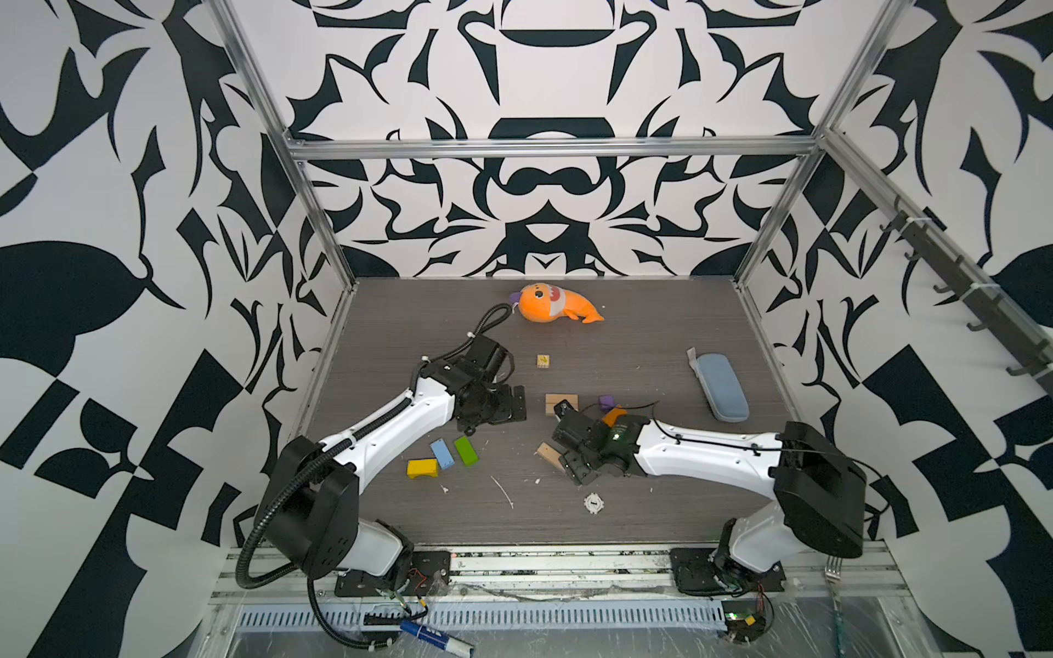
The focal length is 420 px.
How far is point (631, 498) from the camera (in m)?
0.84
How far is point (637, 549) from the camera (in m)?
0.79
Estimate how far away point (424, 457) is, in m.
0.89
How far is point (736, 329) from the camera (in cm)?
113.1
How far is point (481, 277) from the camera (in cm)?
128.2
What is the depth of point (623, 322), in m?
1.12
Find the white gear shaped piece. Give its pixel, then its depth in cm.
(593, 502), 83.3 cm
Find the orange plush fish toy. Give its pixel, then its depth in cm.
(536, 302), 107.3 cm
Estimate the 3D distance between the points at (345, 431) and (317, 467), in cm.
6.0
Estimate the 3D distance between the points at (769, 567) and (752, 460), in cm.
26.7
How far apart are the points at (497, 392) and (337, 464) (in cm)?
36.1
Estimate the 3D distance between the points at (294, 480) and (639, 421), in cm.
44.0
